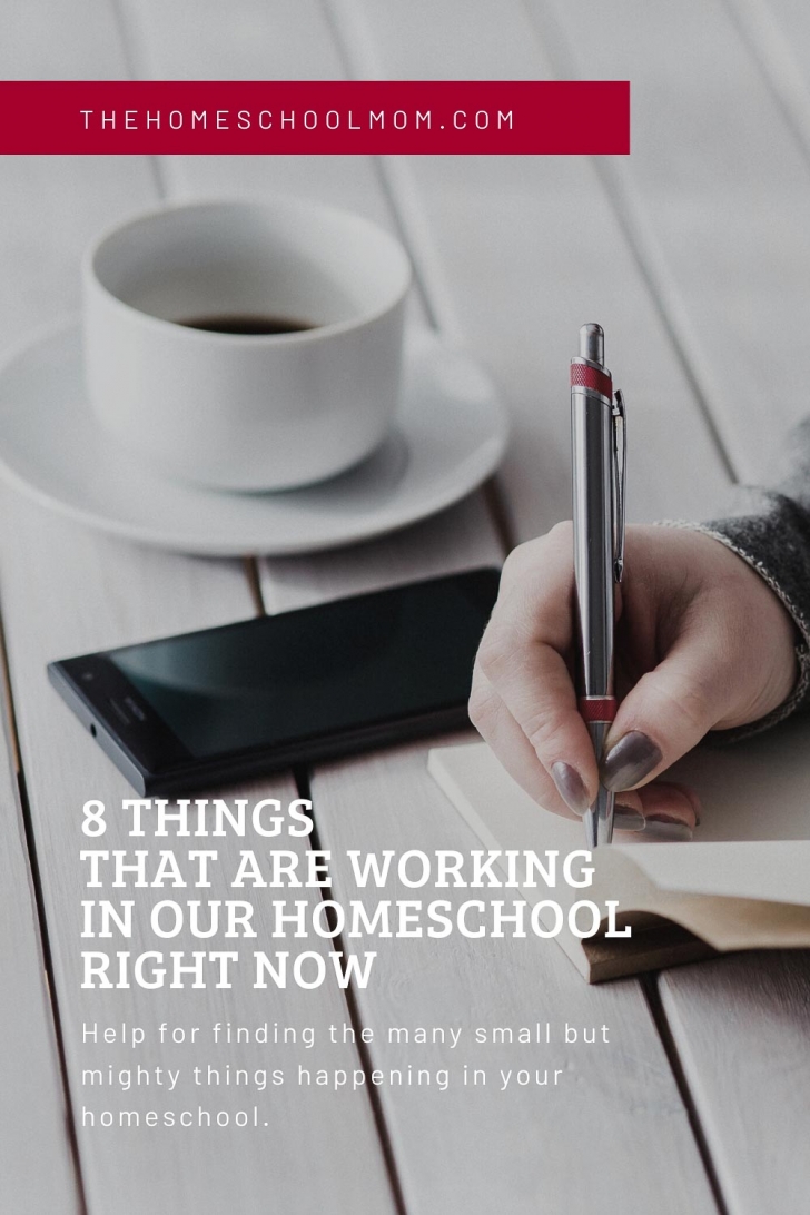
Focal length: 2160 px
I want to know how far the white coffee cup is from the camera. [cm]
=> 66.2
Of the smartphone and the point at (681, 936), which sits deeper in the scene?
=> smartphone
What is the true 3D distance from the white coffee cup at (246, 373) to the silver pen at (596, 543) (cm)?
=> 16.6
